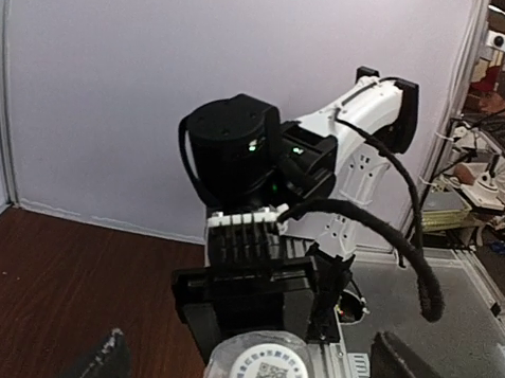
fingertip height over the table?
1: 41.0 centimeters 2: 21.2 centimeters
1
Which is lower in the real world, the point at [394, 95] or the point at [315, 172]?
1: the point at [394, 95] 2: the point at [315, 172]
2
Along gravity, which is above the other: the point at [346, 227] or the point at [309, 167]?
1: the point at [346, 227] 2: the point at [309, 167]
2
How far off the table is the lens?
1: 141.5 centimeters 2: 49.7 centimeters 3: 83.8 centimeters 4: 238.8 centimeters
2
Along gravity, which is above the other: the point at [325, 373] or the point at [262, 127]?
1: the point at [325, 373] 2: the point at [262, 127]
2
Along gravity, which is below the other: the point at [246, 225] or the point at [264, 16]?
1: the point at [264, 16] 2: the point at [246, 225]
2
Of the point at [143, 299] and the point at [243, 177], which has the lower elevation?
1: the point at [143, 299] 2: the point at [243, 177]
1
